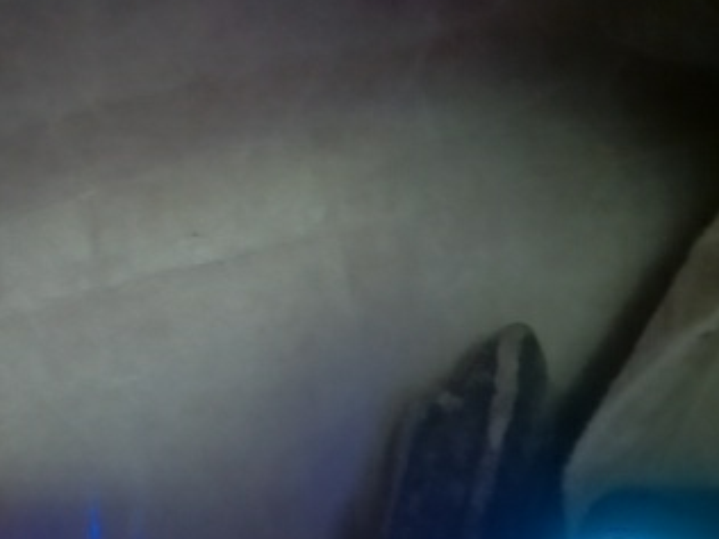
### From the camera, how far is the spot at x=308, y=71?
87 millimetres.

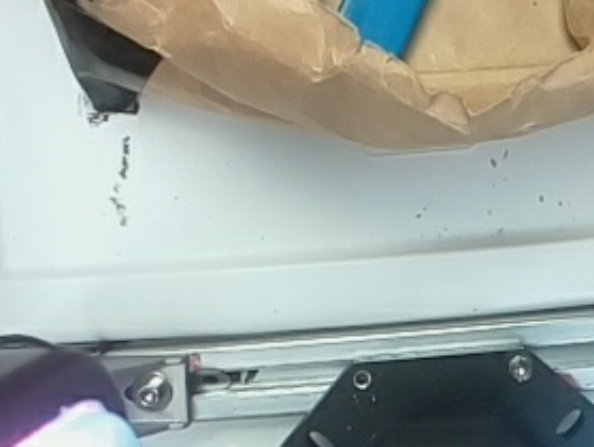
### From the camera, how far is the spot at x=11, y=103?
294 millimetres.

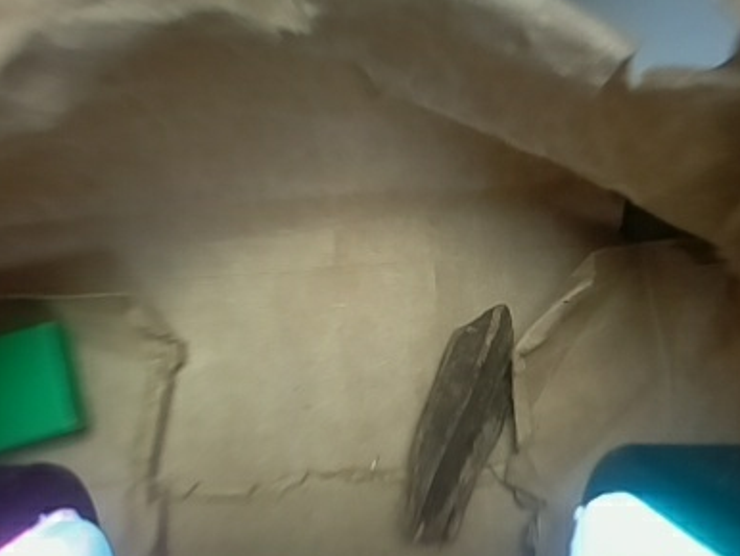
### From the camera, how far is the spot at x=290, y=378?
179 millimetres.

